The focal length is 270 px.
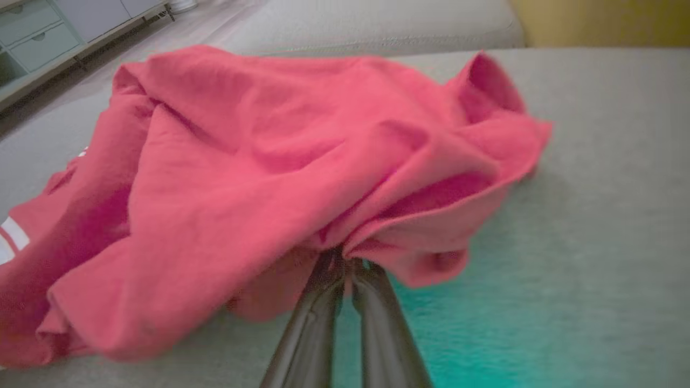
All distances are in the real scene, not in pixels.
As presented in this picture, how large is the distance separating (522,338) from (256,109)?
0.165 metres

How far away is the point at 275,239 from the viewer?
76mm

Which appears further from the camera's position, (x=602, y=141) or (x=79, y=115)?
(x=79, y=115)

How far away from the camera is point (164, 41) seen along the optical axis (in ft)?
6.521

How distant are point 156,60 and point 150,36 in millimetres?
2903

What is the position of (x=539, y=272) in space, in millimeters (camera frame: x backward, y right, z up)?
(-105, 78, -23)

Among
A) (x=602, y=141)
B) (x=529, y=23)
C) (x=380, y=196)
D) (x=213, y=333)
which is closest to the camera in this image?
(x=380, y=196)

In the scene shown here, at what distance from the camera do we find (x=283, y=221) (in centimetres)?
7.7

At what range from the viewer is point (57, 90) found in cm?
169.4

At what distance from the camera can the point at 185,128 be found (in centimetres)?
17.6

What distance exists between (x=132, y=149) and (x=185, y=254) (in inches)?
5.00

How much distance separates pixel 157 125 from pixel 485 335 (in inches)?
8.39

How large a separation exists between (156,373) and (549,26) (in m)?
0.585

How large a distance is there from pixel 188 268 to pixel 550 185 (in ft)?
0.523

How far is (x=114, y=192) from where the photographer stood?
142 millimetres

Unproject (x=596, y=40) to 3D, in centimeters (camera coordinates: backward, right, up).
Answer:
(-32.8, 33.0, 23.2)

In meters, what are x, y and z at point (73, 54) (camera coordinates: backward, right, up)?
(-1.657, -1.821, 1.080)

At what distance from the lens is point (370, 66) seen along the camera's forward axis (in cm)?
15.4

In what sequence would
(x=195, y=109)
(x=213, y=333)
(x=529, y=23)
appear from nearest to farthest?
(x=213, y=333), (x=195, y=109), (x=529, y=23)

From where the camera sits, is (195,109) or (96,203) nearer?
(96,203)

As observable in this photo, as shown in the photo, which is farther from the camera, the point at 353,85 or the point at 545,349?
the point at 353,85

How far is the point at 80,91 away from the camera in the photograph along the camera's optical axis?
5.211 ft

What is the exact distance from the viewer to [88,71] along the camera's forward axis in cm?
185.4
